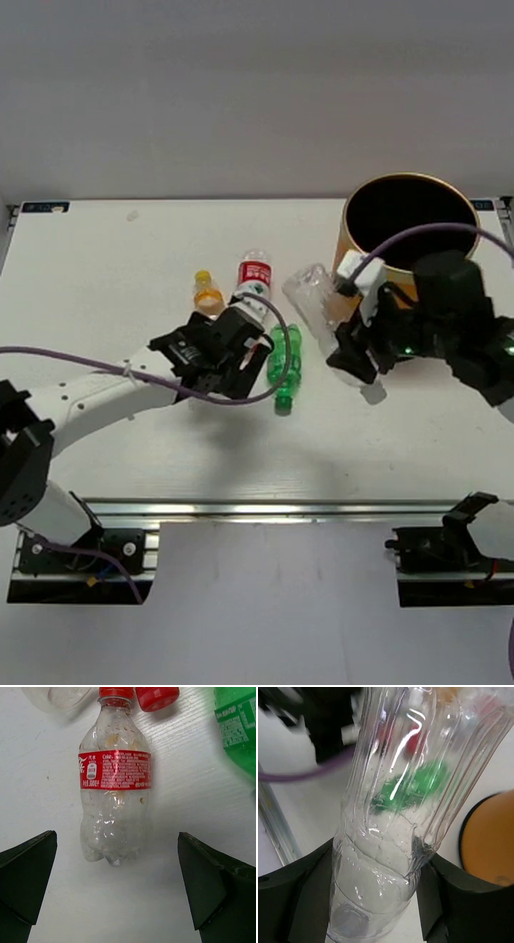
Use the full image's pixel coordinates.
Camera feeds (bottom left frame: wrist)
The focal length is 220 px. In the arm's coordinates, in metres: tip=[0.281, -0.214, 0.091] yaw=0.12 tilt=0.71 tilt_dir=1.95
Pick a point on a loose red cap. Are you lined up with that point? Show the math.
Loose red cap: pixel (157, 690)
Where the gripper would land if lowered straight down: (125, 825)
Offset right in the picture ≈ 0.022 m
Offset up in the picture ≈ 0.102 m
Picture right, in the arm's axes = (cos(yaw), sin(yaw)) = (cos(0.12), sin(0.12)) = (0.993, 0.120)
Picture up, in the arm's axes = (-sin(yaw), cos(yaw)) = (-0.120, 0.993)
Move = offset right × picture right + offset up × picture up = 0.022 × (0.993, 0.120) + 0.102 × (-0.120, 0.993) = (0.010, 0.104) m
New position = tip + move = (0.281, -0.214) + (0.010, 0.104) = (0.291, -0.110) m
Distance to move = √(0.010² + 0.104²) = 0.104 m
Lined up (within 0.02 m)? 0.104 ≥ 0.02, so no
